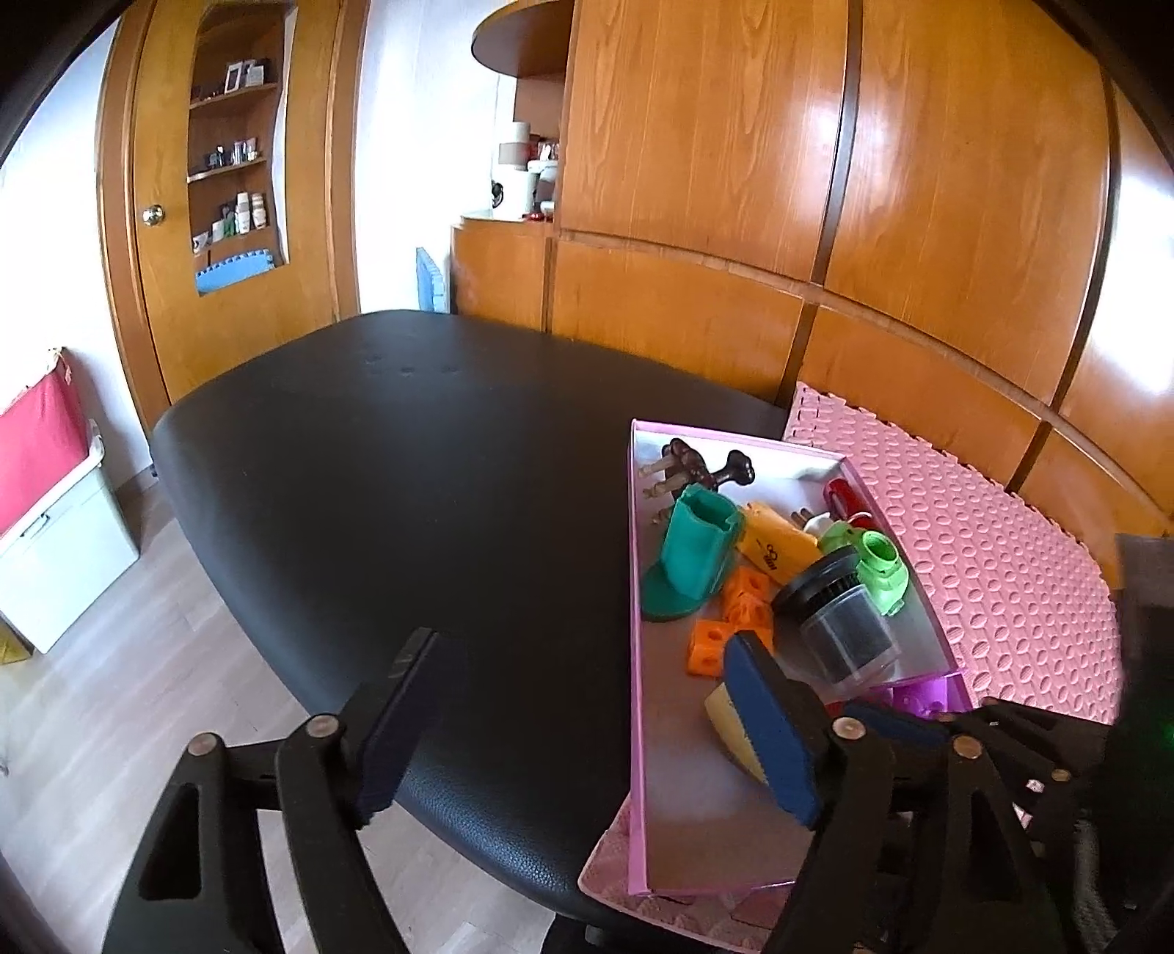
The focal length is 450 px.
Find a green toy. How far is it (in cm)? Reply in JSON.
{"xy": [695, 561], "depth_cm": 22.2}
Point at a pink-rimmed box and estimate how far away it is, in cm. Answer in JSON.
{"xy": [706, 829], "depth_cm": 14.6}
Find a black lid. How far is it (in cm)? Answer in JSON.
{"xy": [829, 577], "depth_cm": 19.8}
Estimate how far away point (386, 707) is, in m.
0.077
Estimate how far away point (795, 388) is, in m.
0.549
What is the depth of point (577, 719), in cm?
20.9
